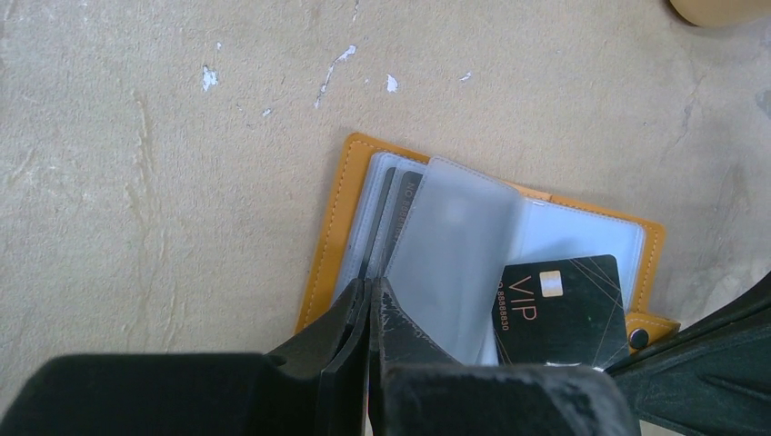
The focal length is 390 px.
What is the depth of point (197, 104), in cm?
14.0
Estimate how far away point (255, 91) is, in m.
0.15
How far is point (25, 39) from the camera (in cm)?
12.3
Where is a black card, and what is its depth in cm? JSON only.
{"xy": [557, 309], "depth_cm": 16.5}
